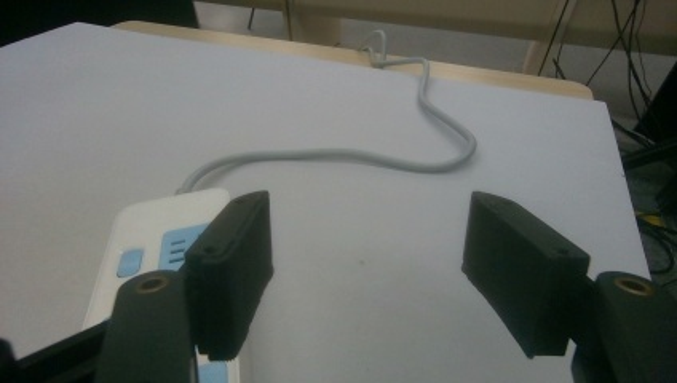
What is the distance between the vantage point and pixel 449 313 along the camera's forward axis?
19.2 cm

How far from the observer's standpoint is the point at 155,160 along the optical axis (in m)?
0.30

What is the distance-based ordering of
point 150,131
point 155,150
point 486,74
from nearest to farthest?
point 155,150, point 150,131, point 486,74

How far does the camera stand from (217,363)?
0.478 ft

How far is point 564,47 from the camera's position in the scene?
1796mm

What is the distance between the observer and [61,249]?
0.23 meters

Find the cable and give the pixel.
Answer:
(336,152)

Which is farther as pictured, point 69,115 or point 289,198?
point 69,115

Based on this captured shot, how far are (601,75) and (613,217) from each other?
198.1 centimetres

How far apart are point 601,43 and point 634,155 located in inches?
26.68

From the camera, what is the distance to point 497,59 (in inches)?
81.10

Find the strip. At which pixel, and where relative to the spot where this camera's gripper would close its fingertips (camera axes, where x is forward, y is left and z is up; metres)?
(150, 240), offset (0.084, 0.115, -0.021)

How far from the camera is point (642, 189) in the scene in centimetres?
127.6

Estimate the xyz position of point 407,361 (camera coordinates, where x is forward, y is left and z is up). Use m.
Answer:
(0.174, -0.035, -0.086)

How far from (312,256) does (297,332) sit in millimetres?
50

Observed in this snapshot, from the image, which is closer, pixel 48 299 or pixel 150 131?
pixel 48 299

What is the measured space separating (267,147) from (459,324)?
0.684 ft

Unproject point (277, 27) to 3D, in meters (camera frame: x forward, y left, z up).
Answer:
(2.178, 0.383, 1.029)

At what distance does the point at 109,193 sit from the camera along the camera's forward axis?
268mm
